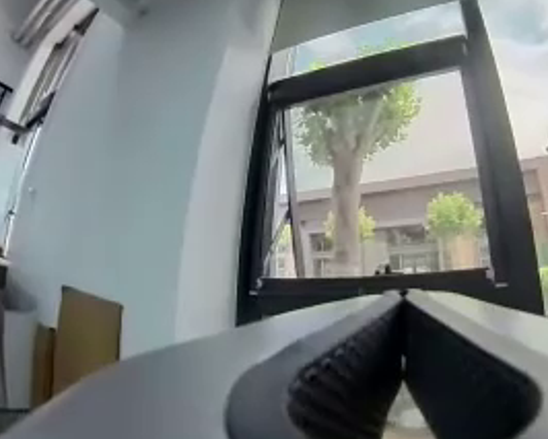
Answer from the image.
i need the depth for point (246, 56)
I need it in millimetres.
1204
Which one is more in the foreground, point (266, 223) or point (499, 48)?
point (499, 48)
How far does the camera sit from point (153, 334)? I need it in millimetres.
1014
